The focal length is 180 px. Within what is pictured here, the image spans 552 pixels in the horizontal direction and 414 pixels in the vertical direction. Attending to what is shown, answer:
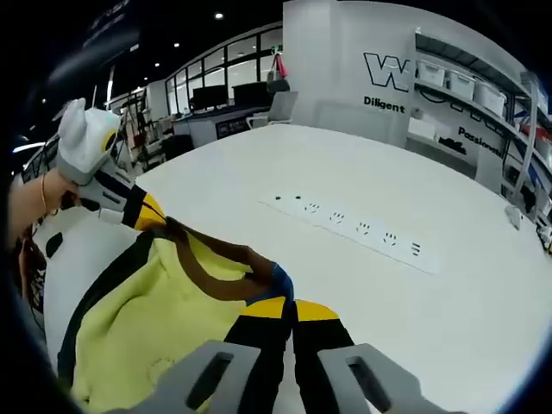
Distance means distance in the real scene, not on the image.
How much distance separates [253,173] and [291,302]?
318 millimetres

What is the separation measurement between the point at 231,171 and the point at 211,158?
0.476 ft

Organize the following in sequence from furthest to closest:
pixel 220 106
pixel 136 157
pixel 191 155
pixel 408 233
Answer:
pixel 136 157, pixel 220 106, pixel 191 155, pixel 408 233

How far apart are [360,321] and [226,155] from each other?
505mm

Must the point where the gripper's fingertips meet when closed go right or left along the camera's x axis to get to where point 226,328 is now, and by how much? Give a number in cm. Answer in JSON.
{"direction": "left", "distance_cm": 6.3}

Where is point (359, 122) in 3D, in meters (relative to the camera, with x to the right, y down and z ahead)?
(0.369, -0.478, 0.780)

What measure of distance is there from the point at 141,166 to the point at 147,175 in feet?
11.625

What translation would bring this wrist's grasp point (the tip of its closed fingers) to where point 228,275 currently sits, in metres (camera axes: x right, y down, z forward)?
(-0.067, 0.002, 0.035)

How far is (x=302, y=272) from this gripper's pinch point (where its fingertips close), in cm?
6.0

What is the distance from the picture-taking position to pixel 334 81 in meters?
1.766

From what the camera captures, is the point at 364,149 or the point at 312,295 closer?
the point at 312,295

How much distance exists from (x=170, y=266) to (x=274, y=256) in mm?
120

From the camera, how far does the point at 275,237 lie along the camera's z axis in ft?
0.753

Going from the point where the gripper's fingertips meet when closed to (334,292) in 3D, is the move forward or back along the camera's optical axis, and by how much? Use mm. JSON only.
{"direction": "forward", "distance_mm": 38}

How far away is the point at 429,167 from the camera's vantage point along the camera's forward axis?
458mm

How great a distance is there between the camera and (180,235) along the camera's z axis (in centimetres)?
19.4

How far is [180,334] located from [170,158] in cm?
267.3

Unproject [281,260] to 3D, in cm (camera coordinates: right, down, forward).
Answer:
(-0.5, 5.0, 20.0)

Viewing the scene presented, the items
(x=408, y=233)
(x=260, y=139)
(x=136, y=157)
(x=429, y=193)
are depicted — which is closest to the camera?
(x=408, y=233)

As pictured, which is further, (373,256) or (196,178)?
(196,178)

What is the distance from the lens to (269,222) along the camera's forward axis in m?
0.252

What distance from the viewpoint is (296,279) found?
18.0 cm

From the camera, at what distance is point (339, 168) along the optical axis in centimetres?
39.9

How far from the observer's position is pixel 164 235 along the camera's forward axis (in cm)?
18.1

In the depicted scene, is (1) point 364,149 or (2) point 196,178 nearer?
(2) point 196,178

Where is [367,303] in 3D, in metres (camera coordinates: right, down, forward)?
(0.081, 0.086, 0.153)

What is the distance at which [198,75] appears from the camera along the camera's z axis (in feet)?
11.015
